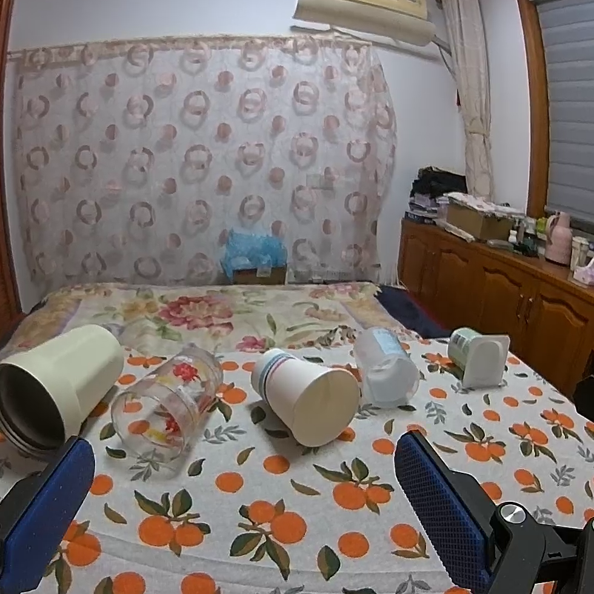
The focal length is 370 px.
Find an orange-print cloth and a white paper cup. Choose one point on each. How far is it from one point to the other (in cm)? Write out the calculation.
Orange-print cloth: pixel (247, 556), depth: about 20.6 cm
White paper cup: pixel (305, 396), depth: about 27.9 cm
Offset in the image plane: about 10.3 cm
Depth offset = 27.9 - 20.6 = 7.3 cm
Straight-line distance = sqrt(offset in the image plane^2 + depth offset^2) = sqrt(10.3^2 + 7.3^2) = 12.6 cm
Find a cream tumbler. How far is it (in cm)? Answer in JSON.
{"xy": [53, 390], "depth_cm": 24.9}
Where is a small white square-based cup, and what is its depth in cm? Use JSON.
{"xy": [480, 356], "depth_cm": 36.7}
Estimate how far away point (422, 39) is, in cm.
163.6
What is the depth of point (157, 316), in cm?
127.0
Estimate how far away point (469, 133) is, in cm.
170.6
